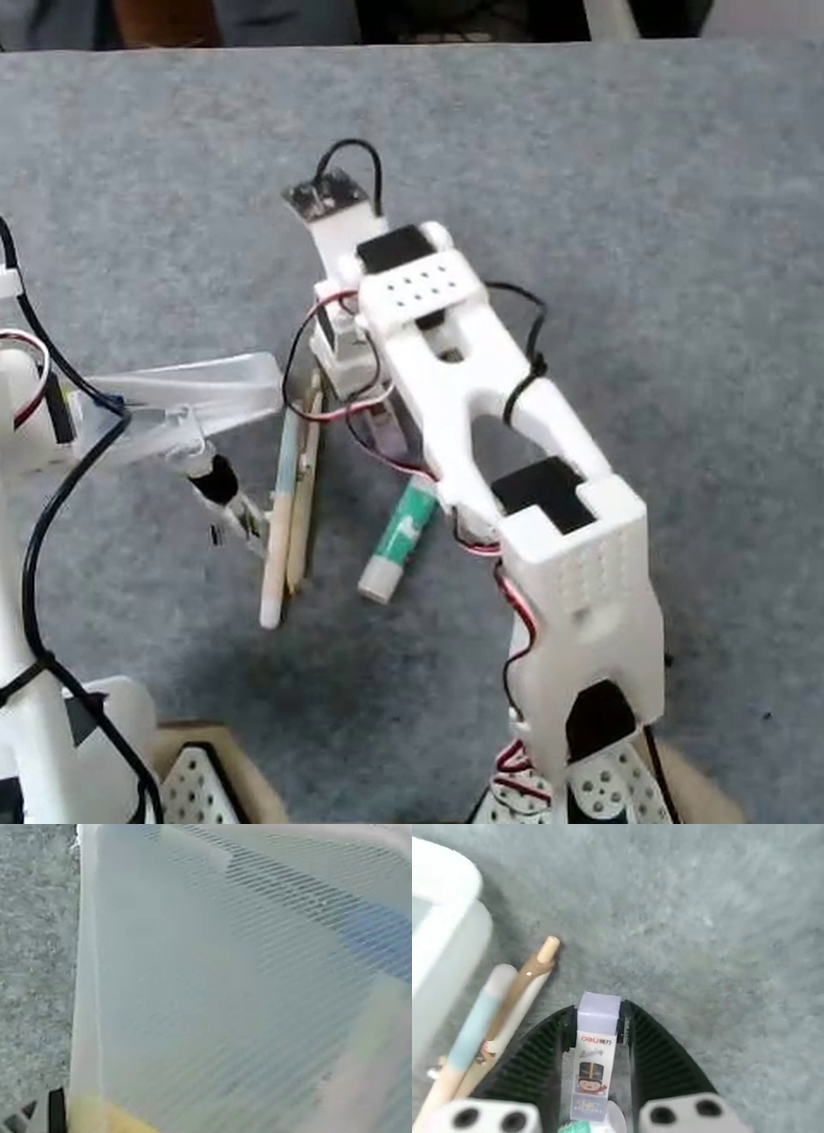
The distance between the lens and the surface at (44, 1009) is 19.8cm.
By my estimate, the surface at (38, 879) is 20.9cm from the camera.
In this image, the depth of the surface at (67, 838) is roughly 20.8cm.
The surface at (21, 947) appears at a camera distance of 20.5cm.
The distance from the camera to the surface at (18, 932) is 20.5cm.
From the viewpoint of this photo, the surface at (11, 887) is 20.7cm away.
In the real scene, the surface at (44, 1009) and the surface at (67, 838) are separated by 5.4cm, point to point.
